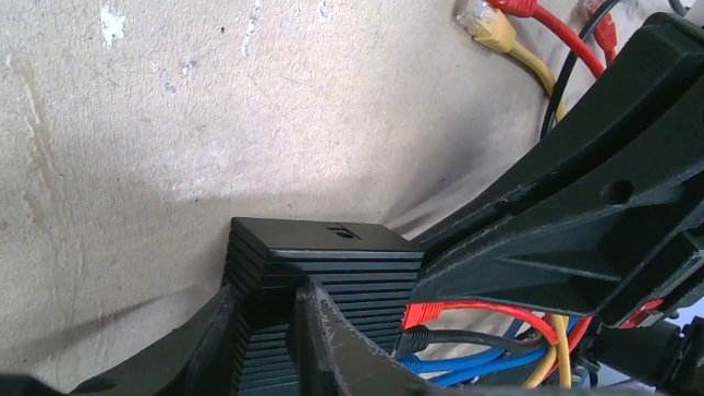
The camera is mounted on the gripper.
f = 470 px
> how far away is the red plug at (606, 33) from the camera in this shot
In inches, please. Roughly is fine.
11
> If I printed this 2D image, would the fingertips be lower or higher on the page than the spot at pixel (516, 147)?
Lower.
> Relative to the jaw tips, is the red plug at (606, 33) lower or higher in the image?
Higher.
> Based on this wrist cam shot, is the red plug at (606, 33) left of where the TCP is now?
No.
